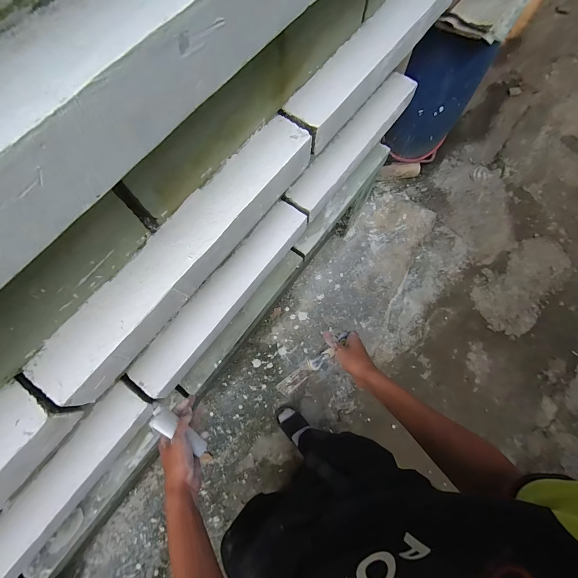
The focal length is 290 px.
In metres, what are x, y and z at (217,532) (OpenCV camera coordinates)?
(-0.308, 1.045, 1.247)

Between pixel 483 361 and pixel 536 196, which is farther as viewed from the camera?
pixel 536 196

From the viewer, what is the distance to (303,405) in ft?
4.589

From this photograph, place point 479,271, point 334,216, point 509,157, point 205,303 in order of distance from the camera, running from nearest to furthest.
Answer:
point 205,303, point 334,216, point 479,271, point 509,157

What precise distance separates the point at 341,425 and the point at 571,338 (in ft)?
4.072

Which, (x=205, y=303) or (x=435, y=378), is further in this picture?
(x=435, y=378)

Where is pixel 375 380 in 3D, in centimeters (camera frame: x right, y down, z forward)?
(15.4, 16.3, 51.6)

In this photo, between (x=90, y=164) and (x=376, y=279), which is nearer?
(x=90, y=164)

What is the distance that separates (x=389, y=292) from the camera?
1574 mm

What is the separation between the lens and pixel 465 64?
1.145m

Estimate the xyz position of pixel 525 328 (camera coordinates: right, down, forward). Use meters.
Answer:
(1.213, 0.205, 1.490)

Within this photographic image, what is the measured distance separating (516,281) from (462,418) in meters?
0.811

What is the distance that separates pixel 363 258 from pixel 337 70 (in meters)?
1.121

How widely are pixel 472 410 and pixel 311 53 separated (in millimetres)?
1552

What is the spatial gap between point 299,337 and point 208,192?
1.099m

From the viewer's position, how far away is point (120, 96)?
225 mm

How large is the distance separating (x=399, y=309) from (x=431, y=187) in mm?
814

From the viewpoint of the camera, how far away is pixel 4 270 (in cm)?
23.3

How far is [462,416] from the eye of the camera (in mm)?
1351

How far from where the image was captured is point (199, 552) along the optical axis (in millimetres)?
398

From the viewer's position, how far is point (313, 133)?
1.815 feet

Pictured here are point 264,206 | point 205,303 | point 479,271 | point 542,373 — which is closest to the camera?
point 264,206

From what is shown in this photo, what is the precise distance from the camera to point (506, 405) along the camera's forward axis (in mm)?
1365
